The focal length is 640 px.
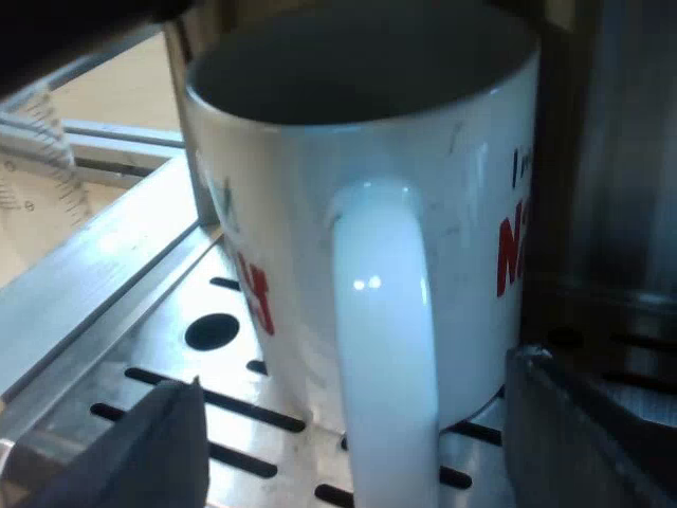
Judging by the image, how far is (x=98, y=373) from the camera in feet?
0.70

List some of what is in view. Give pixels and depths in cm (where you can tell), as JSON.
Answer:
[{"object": "mug", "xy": [317, 212], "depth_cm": 13.0}, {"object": "clear measuring glass", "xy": [32, 159]}, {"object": "tray", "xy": [159, 349], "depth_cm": 21.6}]

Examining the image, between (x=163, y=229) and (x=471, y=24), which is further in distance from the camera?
(x=163, y=229)

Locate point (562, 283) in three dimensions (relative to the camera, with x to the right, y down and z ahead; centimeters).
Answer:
(7.0, 0.6, 21.2)

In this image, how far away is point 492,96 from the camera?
0.414ft

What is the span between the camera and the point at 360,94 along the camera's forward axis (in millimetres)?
185

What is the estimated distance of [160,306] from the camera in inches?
9.29

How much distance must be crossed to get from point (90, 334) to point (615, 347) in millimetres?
176

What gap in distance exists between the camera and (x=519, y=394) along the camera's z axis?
0.362 ft

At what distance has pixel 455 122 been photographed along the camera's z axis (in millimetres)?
124

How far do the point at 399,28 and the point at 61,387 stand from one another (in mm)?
152

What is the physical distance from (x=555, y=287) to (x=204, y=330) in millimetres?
119

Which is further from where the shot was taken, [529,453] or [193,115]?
[193,115]

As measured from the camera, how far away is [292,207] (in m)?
0.13

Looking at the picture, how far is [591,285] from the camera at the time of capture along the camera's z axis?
0.21 meters

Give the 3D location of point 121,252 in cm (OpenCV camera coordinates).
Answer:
(-9.6, -0.6, 27.5)

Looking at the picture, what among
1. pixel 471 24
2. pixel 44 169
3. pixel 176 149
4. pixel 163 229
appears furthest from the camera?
pixel 176 149

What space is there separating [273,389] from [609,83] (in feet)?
0.42
